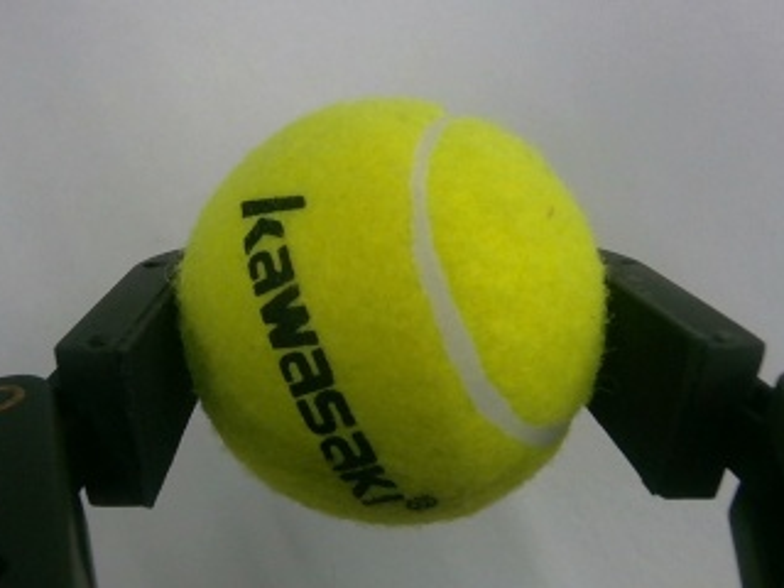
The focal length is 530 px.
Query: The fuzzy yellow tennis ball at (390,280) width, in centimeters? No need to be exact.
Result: It measures about 6 centimeters.
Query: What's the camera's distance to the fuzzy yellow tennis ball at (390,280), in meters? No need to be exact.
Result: 0.07 meters from the camera.
